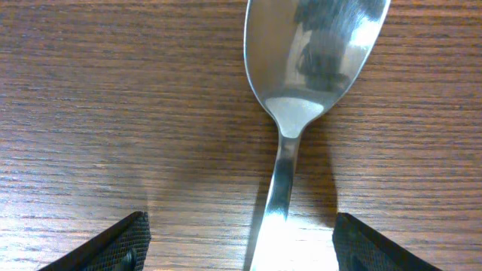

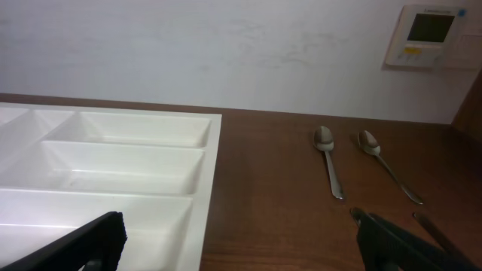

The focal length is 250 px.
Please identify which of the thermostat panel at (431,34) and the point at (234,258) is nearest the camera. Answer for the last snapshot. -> The point at (234,258)
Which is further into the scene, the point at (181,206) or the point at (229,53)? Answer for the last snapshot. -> The point at (229,53)
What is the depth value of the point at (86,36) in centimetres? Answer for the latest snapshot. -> 55.3 cm
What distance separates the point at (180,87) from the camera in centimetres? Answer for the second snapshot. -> 60.9 cm
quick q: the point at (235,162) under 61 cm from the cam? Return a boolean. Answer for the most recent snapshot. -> True
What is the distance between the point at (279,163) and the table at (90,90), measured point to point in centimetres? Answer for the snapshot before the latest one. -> 7.6 cm
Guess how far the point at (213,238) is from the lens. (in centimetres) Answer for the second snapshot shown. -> 28.7 cm
